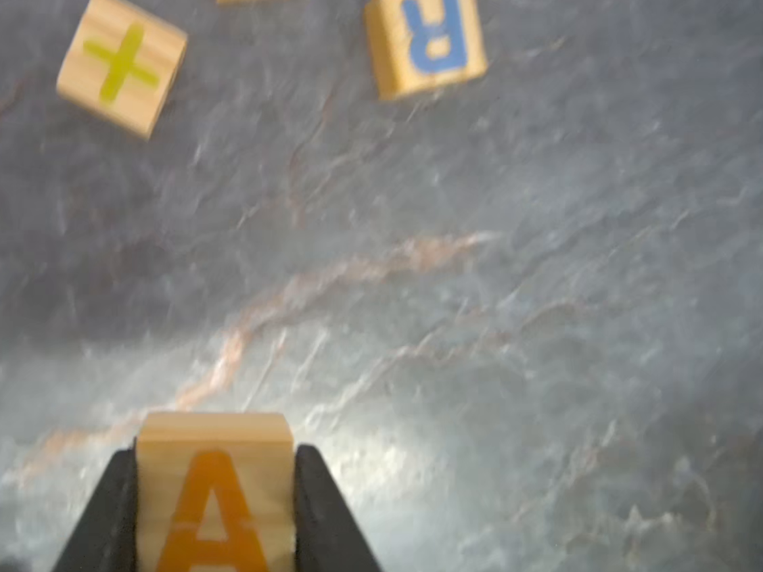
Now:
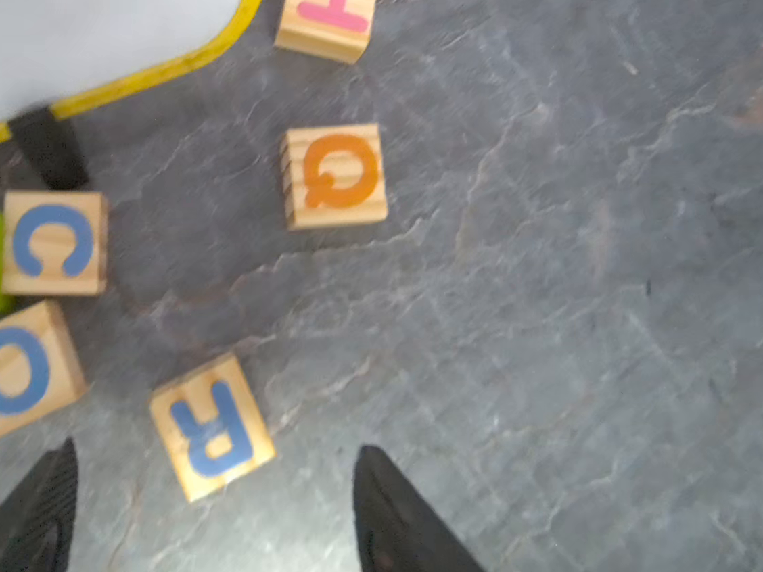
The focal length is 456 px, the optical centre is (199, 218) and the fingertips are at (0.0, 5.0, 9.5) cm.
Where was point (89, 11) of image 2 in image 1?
out of view
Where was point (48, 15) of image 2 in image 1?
out of view
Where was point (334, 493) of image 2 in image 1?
[504, 149]
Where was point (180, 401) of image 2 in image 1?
out of view
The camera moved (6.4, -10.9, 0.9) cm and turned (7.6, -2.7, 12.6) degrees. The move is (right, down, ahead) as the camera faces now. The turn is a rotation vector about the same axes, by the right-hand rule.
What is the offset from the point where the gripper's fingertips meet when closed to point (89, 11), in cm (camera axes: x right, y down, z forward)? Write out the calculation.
Match in image 1: out of view, so can't triangulate
Estimated depth ≈ 12.1 cm
Right of the camera ≈ -2.9 cm
Down from the camera ≈ -5.2 cm
Offset = (right, down, depth) − fingertips = (-2.9, -5.2, 12.1) − (0.0, 5.0, 9.5) = (-2.9, -10.2, 2.6) cm
Between the fingers? no
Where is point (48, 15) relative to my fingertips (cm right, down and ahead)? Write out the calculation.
Match in image 1: out of view, so can't triangulate
Estimated depth ≈ 11.8 cm
Right of the camera ≈ -3.9 cm
Down from the camera ≈ -4.9 cm
Offset = (right, down, depth) − fingertips = (-3.9, -4.9, 11.8) − (0.0, 5.0, 9.5) = (-3.9, -9.9, 2.3) cm
Between the fingers? no
